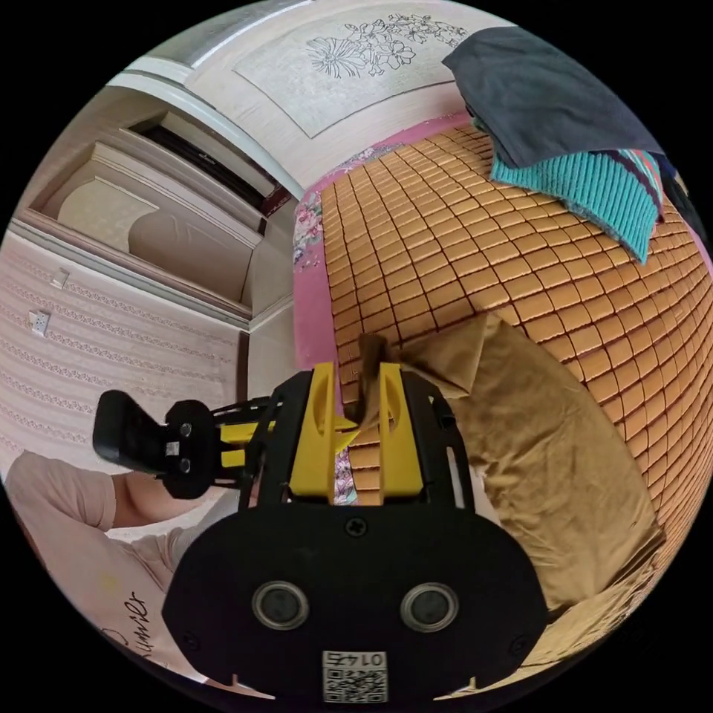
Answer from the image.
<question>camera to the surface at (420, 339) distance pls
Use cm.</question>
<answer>Roughly 24.5 cm from the viewpoint.</answer>
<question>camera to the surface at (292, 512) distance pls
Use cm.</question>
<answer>Roughly 4.6 cm from the viewpoint.</answer>
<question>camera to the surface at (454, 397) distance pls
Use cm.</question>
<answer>Roughly 20.8 cm from the viewpoint.</answer>
